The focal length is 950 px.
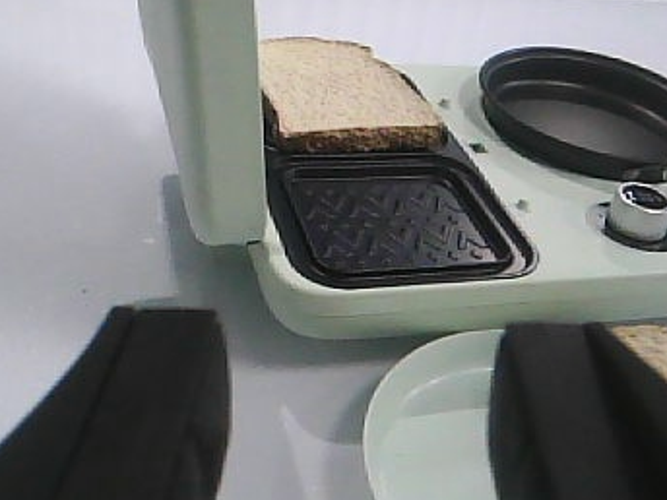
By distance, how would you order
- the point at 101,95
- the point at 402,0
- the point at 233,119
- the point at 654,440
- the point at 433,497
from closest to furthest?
the point at 654,440 → the point at 233,119 → the point at 433,497 → the point at 101,95 → the point at 402,0

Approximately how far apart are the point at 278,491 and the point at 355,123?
0.23 metres

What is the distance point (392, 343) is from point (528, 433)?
16.34 inches

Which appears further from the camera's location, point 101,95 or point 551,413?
point 101,95

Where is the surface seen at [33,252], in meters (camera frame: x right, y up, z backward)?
(-0.167, -0.001, -0.543)

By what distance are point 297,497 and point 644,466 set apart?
352mm

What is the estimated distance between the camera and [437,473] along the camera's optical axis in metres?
0.44

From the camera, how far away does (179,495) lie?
89mm

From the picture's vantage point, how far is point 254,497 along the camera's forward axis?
42.4 cm

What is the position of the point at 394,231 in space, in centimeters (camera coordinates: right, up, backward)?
(3.3, 1.0, -50.9)

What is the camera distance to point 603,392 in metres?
0.10

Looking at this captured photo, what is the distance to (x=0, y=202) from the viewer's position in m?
0.58

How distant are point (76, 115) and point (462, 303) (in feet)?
1.10

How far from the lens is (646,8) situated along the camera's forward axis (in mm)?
1055

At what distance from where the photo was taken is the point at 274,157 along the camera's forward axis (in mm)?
543

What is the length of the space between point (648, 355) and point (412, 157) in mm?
180

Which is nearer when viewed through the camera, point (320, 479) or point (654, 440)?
point (654, 440)

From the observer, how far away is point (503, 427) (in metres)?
0.11

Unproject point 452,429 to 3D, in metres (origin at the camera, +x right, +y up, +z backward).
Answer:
(0.057, -0.085, -0.467)

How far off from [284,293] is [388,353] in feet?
0.27

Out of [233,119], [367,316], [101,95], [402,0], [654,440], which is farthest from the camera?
[402,0]

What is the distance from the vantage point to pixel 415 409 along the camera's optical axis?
0.47 meters

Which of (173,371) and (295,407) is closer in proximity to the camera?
(173,371)
